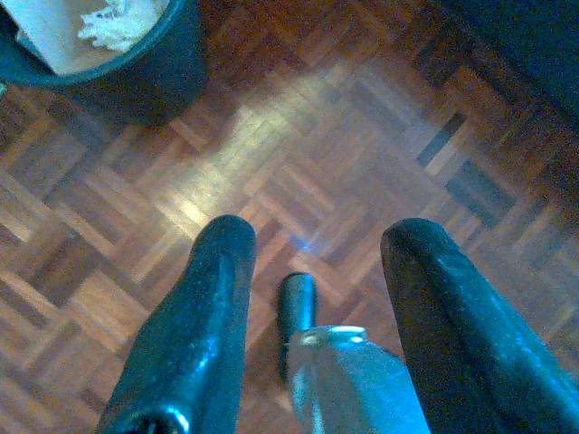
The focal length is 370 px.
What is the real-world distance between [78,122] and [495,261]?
2.659 feet

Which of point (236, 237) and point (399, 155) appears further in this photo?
point (399, 155)

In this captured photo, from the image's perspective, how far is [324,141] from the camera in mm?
673

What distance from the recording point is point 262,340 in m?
0.661

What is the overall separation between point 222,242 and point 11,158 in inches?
29.39

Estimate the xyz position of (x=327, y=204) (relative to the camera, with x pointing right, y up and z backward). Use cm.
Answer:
(6.8, 2.6, -66.9)

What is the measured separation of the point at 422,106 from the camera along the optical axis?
68.3 cm

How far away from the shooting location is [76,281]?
644 mm

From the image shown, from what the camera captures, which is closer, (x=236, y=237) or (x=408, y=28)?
(x=236, y=237)

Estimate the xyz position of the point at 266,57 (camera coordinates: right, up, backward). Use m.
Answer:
(-0.044, 0.296, -0.667)

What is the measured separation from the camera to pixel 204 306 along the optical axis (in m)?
0.061

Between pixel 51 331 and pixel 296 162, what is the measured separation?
0.525 metres

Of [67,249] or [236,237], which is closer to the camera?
[236,237]

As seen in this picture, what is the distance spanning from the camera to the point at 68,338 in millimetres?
640

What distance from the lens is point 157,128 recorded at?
65.2 cm

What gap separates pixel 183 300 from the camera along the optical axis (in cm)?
6.3

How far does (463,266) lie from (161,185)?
0.643m

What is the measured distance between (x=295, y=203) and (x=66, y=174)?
0.411 metres

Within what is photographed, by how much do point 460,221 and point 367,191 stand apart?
189 mm

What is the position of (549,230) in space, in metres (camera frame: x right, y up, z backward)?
(0.500, -0.021, -0.698)

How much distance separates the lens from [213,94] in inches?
25.96
